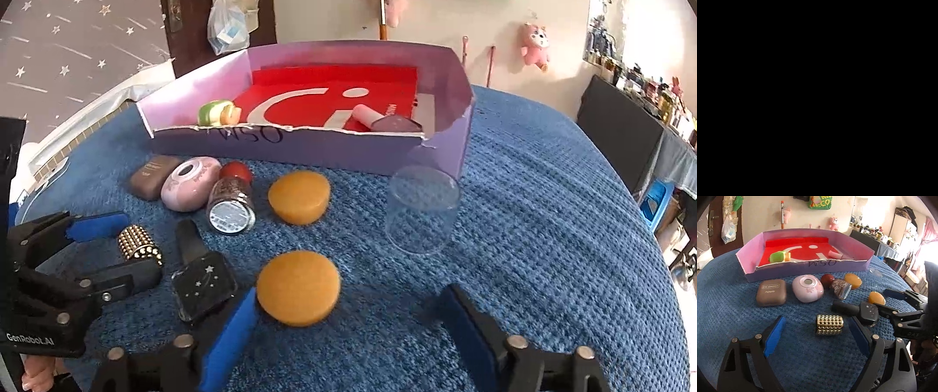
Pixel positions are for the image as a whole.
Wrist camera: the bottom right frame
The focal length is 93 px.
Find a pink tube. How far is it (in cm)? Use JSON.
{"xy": [837, 255], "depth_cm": 25.2}
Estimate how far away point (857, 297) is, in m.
0.164
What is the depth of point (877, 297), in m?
0.147
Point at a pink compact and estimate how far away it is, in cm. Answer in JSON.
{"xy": [807, 290], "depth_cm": 13.1}
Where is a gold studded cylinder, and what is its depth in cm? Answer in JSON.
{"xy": [829, 325], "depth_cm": 9.7}
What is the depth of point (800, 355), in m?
0.087
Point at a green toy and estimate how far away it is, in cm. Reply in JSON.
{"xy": [777, 256], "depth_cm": 17.3}
